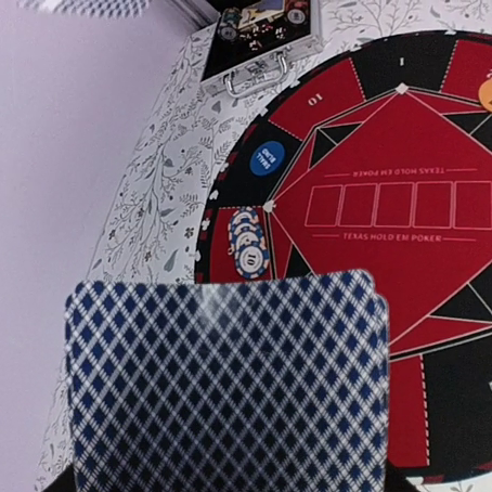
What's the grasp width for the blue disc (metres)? 0.049 m
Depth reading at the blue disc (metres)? 0.433 m
